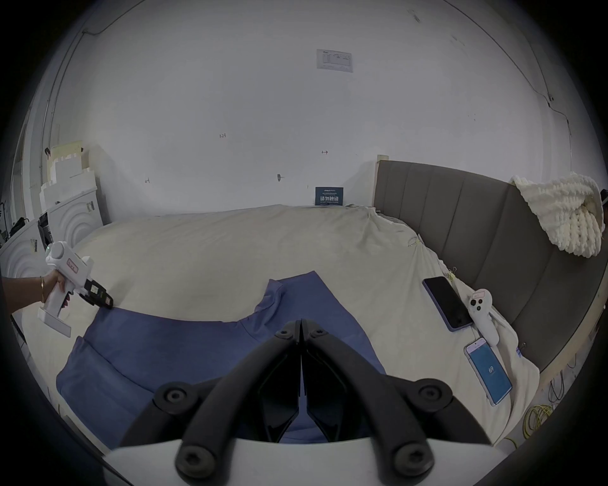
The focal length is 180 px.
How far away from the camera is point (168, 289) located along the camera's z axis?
0.37 meters

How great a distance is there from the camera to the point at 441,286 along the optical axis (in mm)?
367

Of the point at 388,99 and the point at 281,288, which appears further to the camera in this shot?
the point at 388,99

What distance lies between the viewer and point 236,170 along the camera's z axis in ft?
3.23

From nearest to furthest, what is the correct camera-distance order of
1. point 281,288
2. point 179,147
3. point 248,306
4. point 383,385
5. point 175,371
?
point 383,385, point 175,371, point 248,306, point 281,288, point 179,147

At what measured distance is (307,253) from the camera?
21.24 inches

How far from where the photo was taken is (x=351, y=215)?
0.87 meters

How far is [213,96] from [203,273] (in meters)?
1.05

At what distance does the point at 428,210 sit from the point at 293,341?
658mm

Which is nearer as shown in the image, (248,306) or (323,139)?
(248,306)

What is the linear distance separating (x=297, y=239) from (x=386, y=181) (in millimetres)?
593

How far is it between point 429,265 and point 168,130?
1.53 metres

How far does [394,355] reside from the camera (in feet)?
0.80

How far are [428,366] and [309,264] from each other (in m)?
0.37

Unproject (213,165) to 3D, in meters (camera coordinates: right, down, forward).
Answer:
(-0.556, -0.479, 0.955)

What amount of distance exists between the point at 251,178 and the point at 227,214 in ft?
0.90

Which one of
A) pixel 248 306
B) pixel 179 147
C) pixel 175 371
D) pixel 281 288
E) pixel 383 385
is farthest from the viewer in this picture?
pixel 179 147

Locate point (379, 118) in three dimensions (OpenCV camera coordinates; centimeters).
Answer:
(47.1, -78.5, 88.5)

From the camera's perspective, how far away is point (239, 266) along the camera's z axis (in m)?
0.48

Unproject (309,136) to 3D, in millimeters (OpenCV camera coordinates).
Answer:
(29, -625, 932)

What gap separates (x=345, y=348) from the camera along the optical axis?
2.78 inches

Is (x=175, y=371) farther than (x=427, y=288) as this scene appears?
No

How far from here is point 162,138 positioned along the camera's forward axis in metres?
0.82
